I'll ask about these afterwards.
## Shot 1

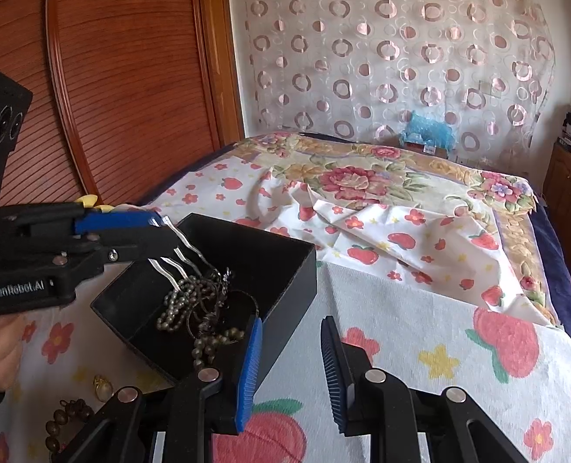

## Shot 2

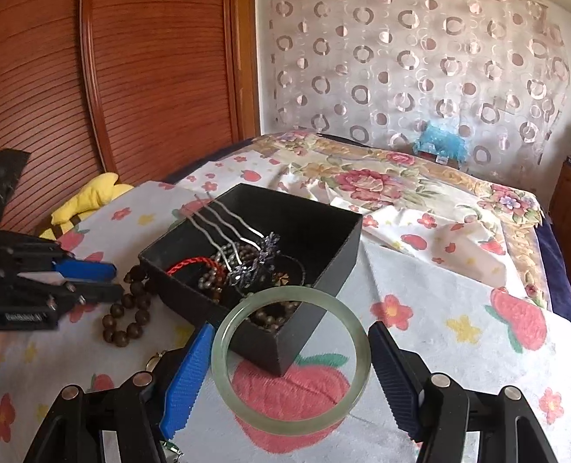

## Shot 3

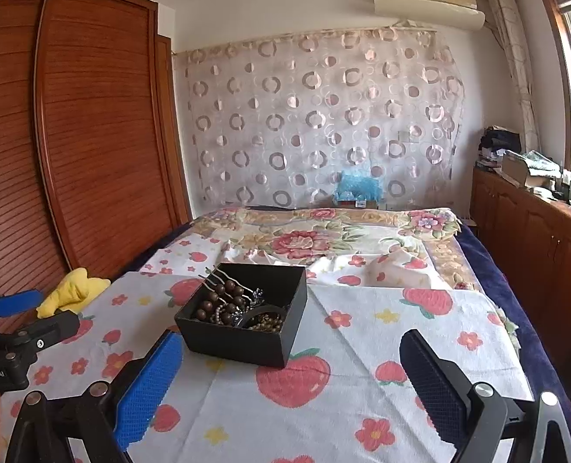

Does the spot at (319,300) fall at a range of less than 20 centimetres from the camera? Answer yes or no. No
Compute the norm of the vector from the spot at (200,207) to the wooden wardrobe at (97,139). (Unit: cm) 159.0 centimetres
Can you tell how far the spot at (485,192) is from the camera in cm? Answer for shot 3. 159.1 centimetres
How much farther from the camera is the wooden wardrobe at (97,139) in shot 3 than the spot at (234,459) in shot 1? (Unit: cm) 74.0 centimetres
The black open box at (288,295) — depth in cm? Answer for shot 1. 16.1 centimetres
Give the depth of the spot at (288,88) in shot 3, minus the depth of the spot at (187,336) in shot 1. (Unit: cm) 169.6 centimetres
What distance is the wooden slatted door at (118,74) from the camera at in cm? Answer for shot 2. 67.6 centimetres
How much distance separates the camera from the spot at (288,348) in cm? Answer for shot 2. 14.7 centimetres
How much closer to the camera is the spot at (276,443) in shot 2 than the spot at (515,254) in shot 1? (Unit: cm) 46.9 centimetres
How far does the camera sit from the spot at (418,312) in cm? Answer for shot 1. 19.4 centimetres
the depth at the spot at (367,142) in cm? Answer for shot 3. 194.0 centimetres
